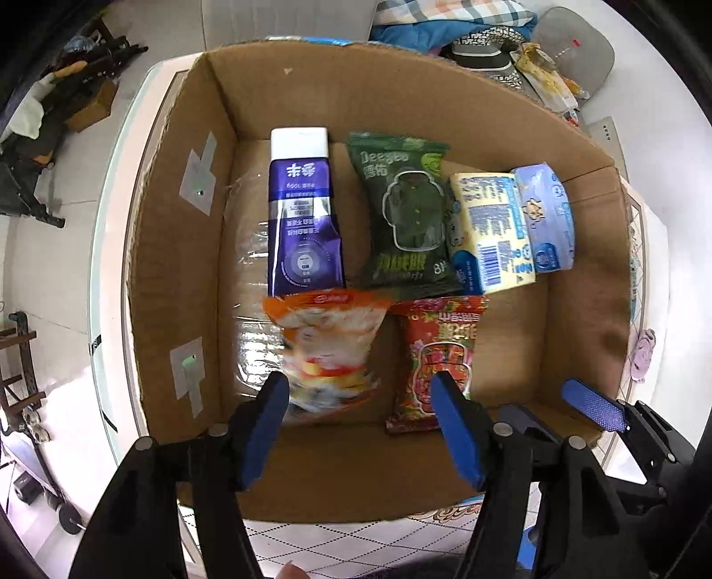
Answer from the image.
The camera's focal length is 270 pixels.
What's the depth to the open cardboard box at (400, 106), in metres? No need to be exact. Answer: 0.15
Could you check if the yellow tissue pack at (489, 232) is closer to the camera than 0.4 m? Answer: yep
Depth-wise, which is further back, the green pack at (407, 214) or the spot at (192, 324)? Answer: green pack at (407, 214)
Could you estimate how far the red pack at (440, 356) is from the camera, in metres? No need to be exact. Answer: 0.20
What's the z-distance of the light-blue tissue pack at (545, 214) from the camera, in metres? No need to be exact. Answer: 0.18
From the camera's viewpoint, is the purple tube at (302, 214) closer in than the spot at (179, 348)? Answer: nope
